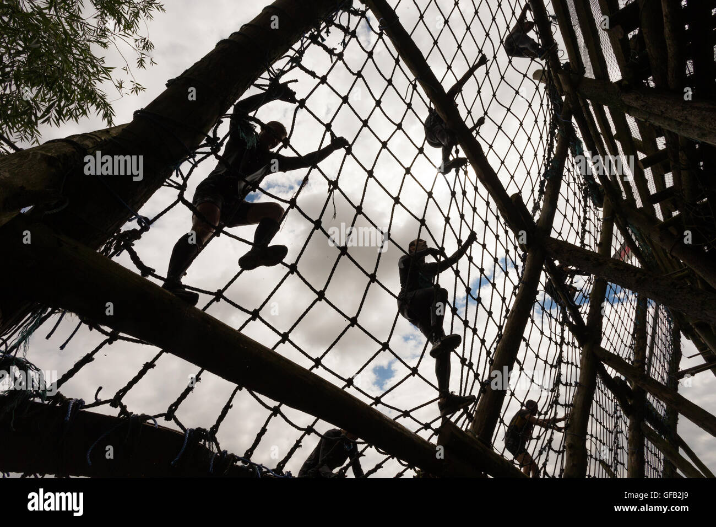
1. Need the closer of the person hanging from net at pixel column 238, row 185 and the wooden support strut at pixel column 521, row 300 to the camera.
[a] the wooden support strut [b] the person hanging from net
[b]
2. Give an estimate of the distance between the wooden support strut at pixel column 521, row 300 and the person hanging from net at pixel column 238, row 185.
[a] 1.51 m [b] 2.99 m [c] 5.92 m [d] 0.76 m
[b]
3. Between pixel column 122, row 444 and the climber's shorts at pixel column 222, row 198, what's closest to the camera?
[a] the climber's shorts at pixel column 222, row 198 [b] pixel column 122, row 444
[b]
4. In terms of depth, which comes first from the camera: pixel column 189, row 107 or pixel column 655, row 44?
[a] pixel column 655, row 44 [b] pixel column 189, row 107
[b]
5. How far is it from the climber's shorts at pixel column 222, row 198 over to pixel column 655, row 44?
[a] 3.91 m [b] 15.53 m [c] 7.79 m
[a]
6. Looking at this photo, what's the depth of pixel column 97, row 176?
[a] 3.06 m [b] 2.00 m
[b]
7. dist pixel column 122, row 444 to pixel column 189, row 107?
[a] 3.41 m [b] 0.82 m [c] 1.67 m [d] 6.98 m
[c]
